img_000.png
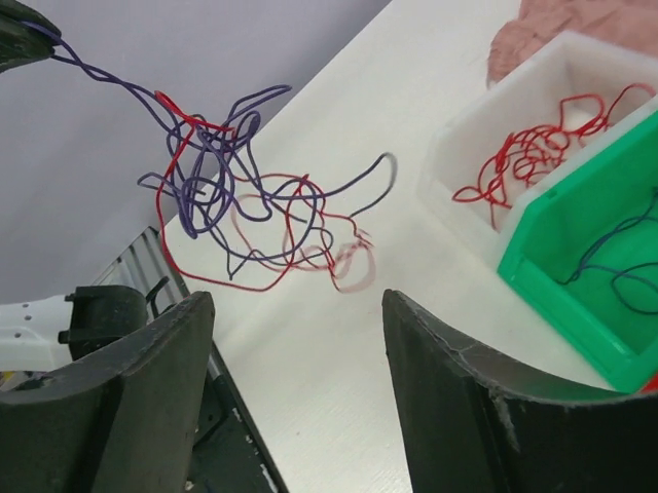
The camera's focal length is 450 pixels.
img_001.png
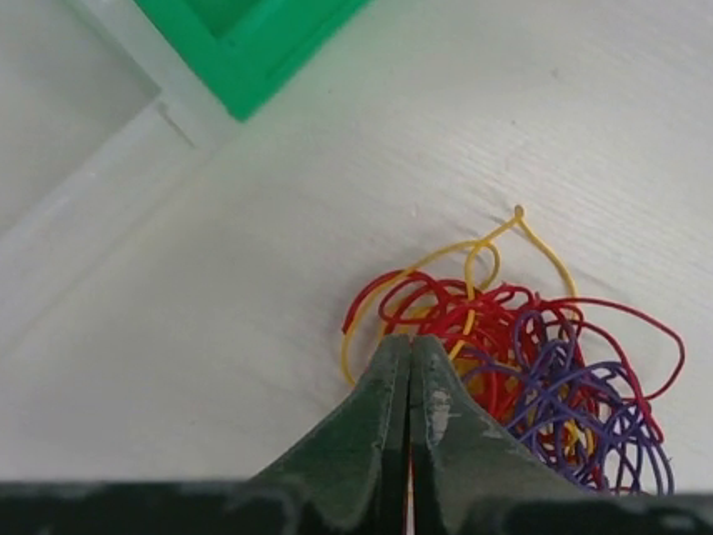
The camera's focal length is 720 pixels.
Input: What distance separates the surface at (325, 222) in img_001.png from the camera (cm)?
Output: 27.9
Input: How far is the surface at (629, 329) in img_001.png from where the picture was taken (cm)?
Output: 29.0
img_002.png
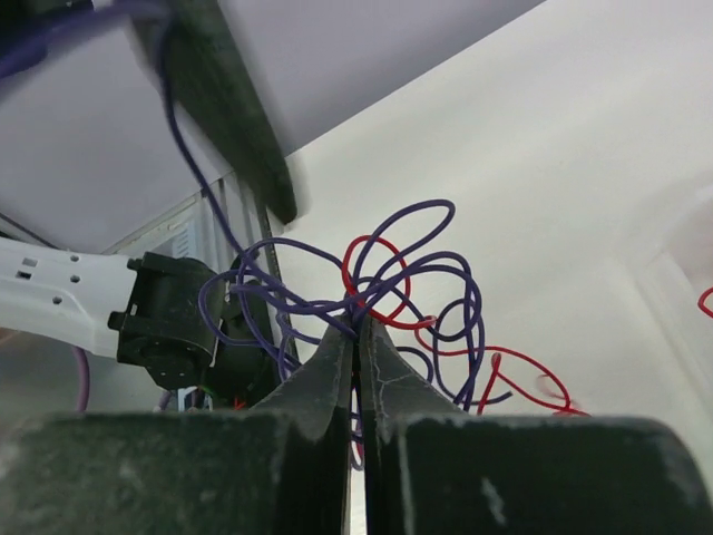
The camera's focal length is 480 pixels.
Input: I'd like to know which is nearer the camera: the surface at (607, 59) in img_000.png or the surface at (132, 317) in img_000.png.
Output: surface at (607, 59) in img_000.png
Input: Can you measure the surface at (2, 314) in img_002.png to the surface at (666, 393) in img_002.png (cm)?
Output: 43.7
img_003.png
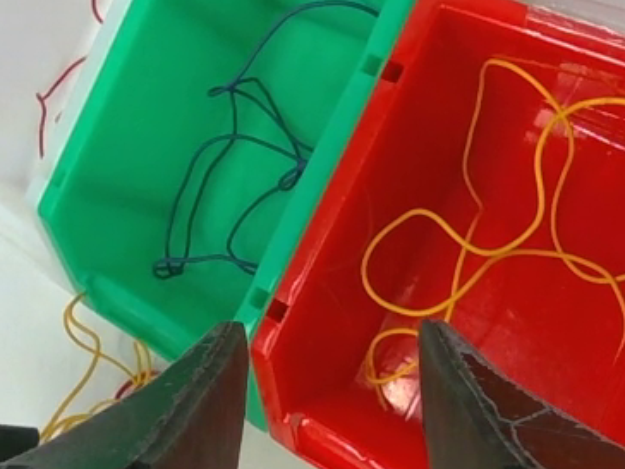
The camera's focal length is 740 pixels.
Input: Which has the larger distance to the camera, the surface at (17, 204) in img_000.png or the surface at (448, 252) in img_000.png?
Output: surface at (17, 204) in img_000.png
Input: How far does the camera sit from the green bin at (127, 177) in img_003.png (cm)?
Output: 33.4
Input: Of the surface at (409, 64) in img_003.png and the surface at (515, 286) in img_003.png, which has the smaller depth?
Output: surface at (409, 64) in img_003.png
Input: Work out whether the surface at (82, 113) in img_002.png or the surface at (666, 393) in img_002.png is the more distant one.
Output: surface at (82, 113) in img_002.png
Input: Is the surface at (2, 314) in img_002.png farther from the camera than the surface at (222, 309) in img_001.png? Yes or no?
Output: yes
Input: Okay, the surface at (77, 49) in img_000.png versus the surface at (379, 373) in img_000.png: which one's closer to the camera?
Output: surface at (379, 373) in img_000.png
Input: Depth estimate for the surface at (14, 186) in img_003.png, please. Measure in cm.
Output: 41.8
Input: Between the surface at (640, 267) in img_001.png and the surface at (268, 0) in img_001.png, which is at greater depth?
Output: surface at (640, 267) in img_001.png
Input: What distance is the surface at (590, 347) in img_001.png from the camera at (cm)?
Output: 28.8
